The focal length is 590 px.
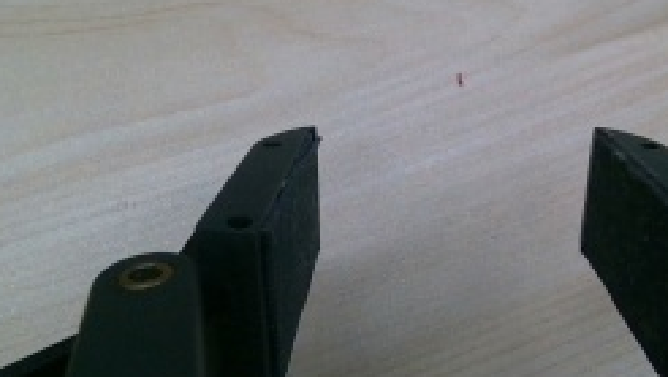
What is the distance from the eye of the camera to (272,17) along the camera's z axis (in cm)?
15.2

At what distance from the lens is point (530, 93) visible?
0.142 m

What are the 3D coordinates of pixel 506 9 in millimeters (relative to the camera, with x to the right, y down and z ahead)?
(46, -48, 153)

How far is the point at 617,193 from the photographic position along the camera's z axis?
0.293ft

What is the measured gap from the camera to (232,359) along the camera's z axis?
0.078 metres

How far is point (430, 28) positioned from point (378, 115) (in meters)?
0.030

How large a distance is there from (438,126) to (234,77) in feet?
0.164

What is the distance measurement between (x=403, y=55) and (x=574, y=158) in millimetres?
49

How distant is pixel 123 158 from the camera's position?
0.136 metres

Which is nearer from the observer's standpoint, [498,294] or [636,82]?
[498,294]

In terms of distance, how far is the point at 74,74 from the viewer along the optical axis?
0.476 ft

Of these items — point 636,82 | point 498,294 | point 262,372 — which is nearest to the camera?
point 262,372

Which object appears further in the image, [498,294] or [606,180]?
[498,294]

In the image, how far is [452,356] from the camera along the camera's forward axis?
0.118 m

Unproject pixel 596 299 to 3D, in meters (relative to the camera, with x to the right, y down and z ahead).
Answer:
(0.057, 0.024, 0.121)

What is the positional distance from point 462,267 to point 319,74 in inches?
2.28

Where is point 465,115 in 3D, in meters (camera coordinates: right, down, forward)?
(0.032, -0.018, 0.140)

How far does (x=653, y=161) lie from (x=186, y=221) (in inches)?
3.65

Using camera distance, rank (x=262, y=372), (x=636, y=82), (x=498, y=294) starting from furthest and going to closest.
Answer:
1. (x=636, y=82)
2. (x=498, y=294)
3. (x=262, y=372)

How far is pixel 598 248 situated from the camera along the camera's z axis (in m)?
0.097

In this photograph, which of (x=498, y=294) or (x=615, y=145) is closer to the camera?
(x=615, y=145)

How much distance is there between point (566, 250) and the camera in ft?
0.413

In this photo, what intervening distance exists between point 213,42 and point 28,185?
0.169 feet
